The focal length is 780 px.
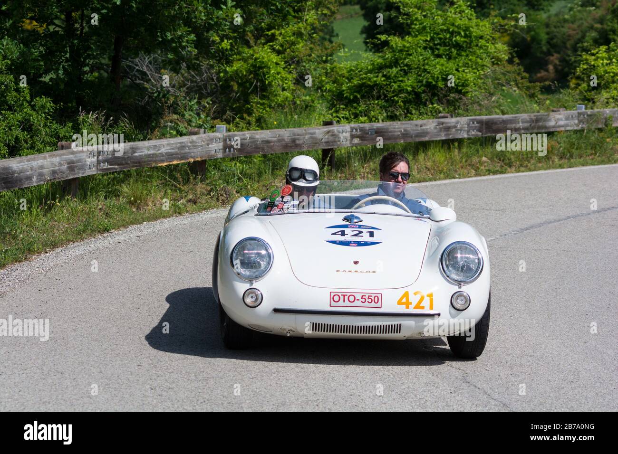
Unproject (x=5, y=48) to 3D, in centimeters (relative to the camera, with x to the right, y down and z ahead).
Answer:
(-481, -283, 1236)

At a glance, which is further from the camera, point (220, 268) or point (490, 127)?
point (490, 127)

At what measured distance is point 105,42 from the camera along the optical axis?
44.0 ft

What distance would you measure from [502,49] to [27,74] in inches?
448

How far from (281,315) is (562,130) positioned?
41.0 feet

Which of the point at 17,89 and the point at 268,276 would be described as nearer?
the point at 268,276

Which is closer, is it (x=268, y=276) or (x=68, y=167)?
(x=268, y=276)

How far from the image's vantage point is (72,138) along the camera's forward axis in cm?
1256

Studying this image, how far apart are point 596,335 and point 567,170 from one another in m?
9.01

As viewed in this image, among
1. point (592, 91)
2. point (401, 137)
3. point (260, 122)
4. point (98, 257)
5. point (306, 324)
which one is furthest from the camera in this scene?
point (592, 91)

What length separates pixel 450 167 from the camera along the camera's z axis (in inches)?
534

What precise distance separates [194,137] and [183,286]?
13.9ft

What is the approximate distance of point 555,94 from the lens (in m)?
19.5

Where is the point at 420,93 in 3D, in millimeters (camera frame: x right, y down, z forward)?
(2373, -2861, 16672)

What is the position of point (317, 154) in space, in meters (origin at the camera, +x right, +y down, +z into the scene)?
(0.15, -1.22, 13.04)

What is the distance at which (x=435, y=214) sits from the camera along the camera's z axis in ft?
19.0

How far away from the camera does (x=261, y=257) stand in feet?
16.3

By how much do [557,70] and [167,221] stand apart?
186 feet

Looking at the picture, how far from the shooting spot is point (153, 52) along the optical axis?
14.0 m

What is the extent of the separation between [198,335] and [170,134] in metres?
7.82

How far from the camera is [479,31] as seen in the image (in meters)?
17.1

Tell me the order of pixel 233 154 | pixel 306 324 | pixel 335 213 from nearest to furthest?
pixel 306 324
pixel 335 213
pixel 233 154

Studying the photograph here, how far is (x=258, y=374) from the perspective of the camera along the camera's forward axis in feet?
15.4
